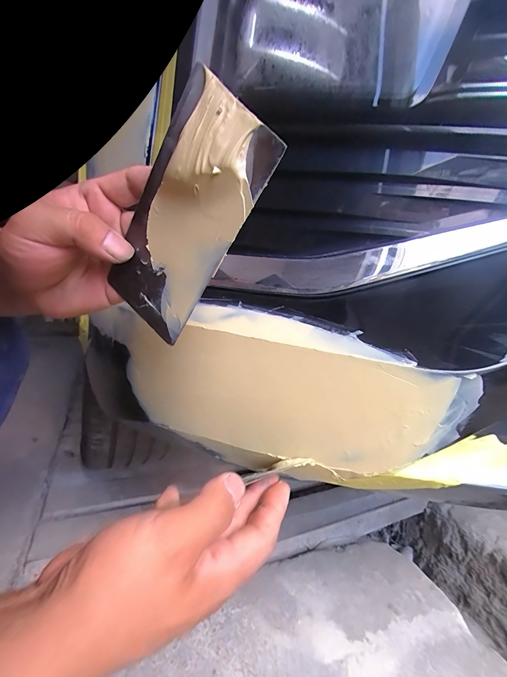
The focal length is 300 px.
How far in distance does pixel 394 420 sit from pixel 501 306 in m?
0.118

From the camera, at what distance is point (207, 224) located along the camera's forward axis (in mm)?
167

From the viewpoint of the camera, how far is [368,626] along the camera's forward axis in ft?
1.467

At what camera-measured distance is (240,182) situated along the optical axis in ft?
0.508

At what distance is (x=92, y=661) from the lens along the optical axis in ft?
0.391

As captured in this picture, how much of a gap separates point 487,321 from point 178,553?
0.247 meters

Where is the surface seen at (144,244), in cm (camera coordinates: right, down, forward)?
(-6.9, -6.0, 19.2)

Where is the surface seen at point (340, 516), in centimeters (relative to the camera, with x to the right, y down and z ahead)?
(19.4, 39.9, 67.7)

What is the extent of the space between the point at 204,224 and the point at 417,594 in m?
0.680

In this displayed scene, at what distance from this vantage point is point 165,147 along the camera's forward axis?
17.6 cm

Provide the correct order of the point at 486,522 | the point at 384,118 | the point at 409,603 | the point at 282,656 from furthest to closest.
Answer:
the point at 486,522 > the point at 409,603 > the point at 282,656 > the point at 384,118

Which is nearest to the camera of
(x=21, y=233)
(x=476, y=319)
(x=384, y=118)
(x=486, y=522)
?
(x=21, y=233)

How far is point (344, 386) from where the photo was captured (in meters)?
0.220

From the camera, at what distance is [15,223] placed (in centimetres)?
17.1

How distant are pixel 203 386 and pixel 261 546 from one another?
126 millimetres

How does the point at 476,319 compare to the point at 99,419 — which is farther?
the point at 99,419

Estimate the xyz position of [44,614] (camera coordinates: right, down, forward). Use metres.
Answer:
(-0.085, 0.113, 0.123)

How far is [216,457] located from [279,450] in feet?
0.263

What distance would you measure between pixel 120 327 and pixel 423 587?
66.3 centimetres

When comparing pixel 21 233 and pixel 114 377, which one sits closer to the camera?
pixel 21 233

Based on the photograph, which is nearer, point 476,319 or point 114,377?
point 476,319

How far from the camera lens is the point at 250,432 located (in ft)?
0.822

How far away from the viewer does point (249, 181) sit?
0.507ft
